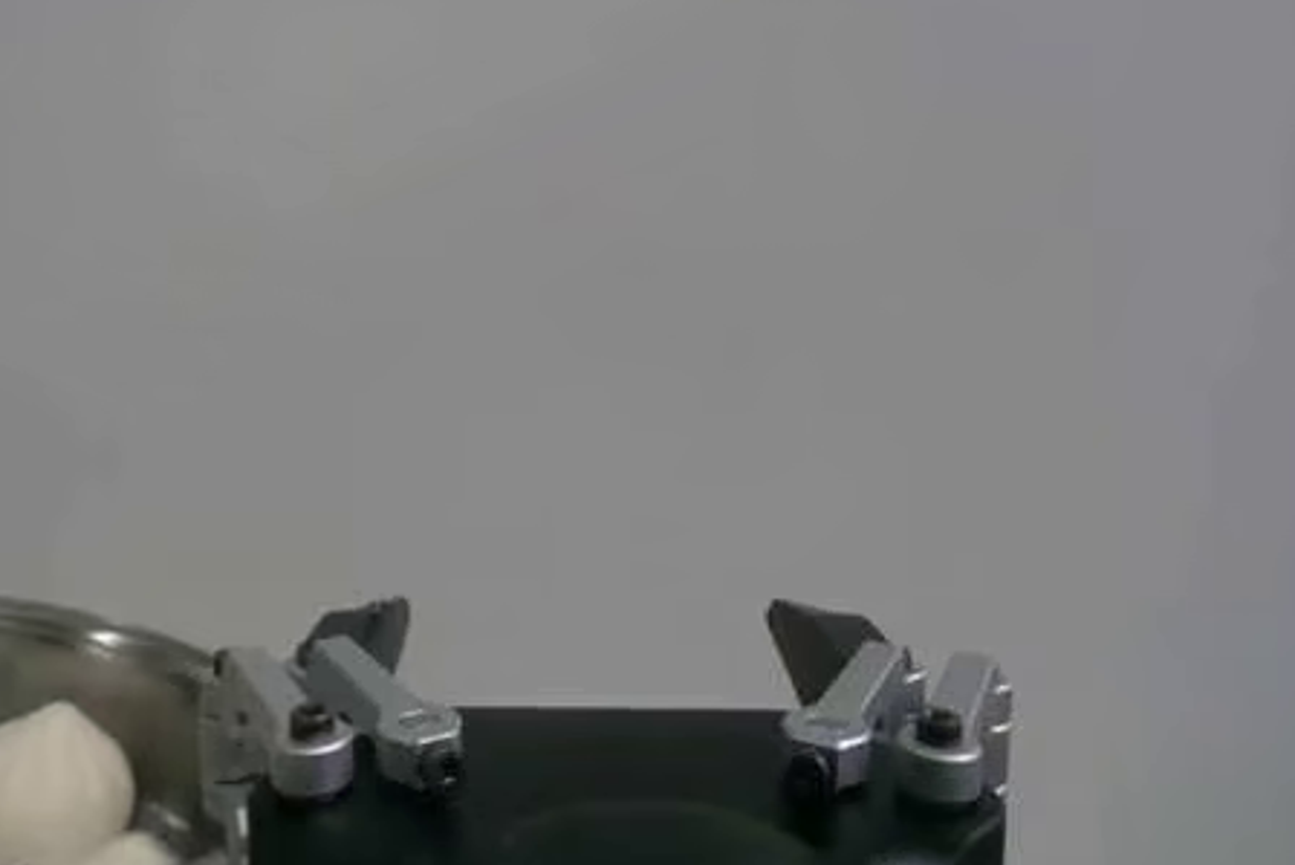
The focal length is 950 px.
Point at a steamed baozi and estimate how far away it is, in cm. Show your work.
Location: (33, 788)
Opposite edges: (0, 727), (52, 862)
Size in the image = √((52 − 0)² + (862 − 727)²) = 145 px
Actual size ≈ 6.0 cm
Distance = focal length × actual size ÷ size in the image = 950 × 6.0 ÷ 145 = 39.3 cm
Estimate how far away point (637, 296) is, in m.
0.583
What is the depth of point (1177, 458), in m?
0.486
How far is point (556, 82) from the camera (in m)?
0.627
